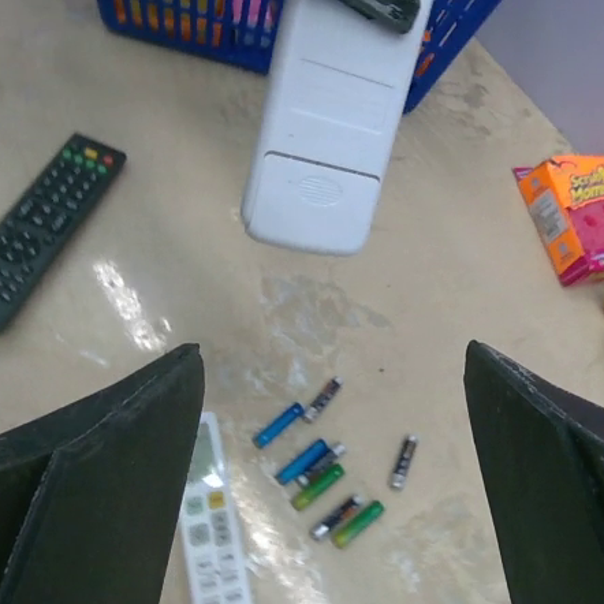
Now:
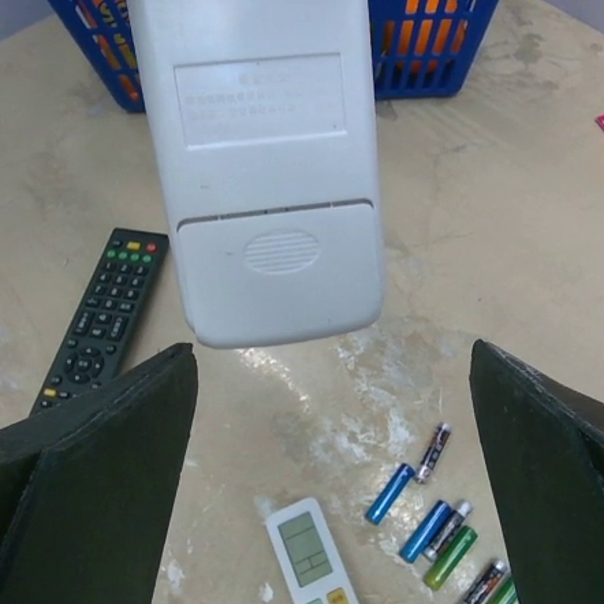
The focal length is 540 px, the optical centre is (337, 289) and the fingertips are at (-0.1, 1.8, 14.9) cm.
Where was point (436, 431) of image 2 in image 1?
[329, 382]
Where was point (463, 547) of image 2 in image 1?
[331, 480]
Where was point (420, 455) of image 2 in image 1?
[311, 399]
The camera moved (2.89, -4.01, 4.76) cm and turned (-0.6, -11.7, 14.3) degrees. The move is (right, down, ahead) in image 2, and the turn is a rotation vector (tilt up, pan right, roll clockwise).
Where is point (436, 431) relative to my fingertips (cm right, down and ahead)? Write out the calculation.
In image 1: (329, 382)
Lens distortion: small
Without the rotation = (329, 382) rotated by (0.6, 11.7, -14.3) degrees = (463, 363)
Shift in y = 363 - 431 = -68 px
Pixels from centre = 363 - 289 = 74 px
Depth = (focal length * move down - pixels from centre * move ahead) / shift = (540 * (-4.01) - 74 * 4.76) / (-68) = (-2165.4 - 352.24) / (-68) = -2517.64 / (-68) = 37.0 cm
Right of the camera = (x - centre x) * depth / focal length = (436 - 337) * 37.0 / 540 = 6.8 cm
Down from the camera = (y - centre y) * depth / focal length = (431 - 289) * 37.0 / 540 = 9.7 cm
From the fingertips = (right, down, depth) - fingertips = (6.8, 9.7, 37.0) - (-0.1, 1.8, 14.9) = (6.9, 7.9, 22.1) cm
Between the fingers? no
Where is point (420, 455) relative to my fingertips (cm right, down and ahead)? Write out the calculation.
In image 1: (311, 399)
Lens distortion: small
Without the rotation = (311, 399) rotated by (0.6, 11.7, -14.3) degrees = (449, 384)
Shift in y = 384 - 455 = -71 px
Pixels from centre = 384 - 289 = 95 px
Depth = (focal length * move down - pixels from centre * move ahead) / shift = (540 * (-4.01) - 95 * 4.76) / (-71) = (-2165.4 - 452.2) / (-71) = -2617.6 / (-71) = 36.9 cm
Right of the camera = (x - centre x) * depth / focal length = (420 - 337) * 36.9 / 540 = 5.7 cm
Down from the camera = (y - centre y) * depth / focal length = (455 - 289) * 36.9 / 540 = 11.3 cm
From the fingertips = (right, down, depth) - fingertips = (5.7, 11.3, 36.9) - (-0.1, 1.8, 14.9) = (5.8, 9.5, 22.0) cm
Between the fingers? no
